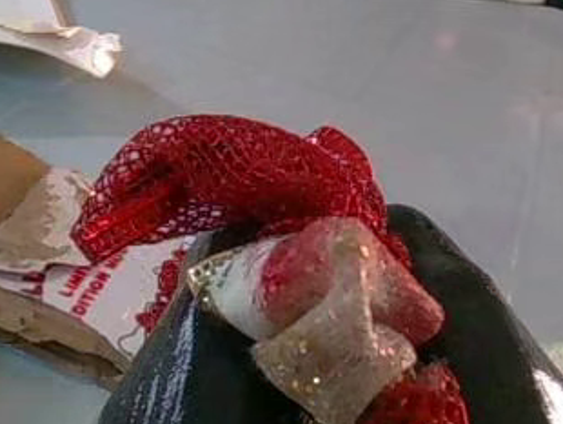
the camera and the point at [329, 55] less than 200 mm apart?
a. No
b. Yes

a

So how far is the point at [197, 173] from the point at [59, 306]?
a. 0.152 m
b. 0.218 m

a

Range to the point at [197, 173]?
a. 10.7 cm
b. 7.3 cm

b

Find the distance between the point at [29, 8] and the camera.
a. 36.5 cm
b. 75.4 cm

a

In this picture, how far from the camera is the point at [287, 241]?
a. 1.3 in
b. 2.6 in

b

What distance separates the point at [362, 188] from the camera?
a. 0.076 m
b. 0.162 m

a

